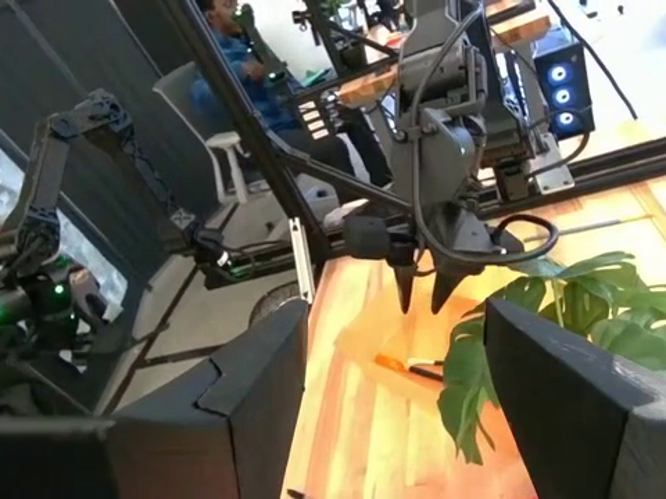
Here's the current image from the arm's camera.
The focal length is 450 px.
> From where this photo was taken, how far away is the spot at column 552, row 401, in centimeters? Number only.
7
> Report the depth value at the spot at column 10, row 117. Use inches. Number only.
96
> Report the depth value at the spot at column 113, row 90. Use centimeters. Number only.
292
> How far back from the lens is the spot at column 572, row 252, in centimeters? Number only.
60
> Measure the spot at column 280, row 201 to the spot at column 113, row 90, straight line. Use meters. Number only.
2.65
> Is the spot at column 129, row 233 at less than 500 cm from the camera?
yes
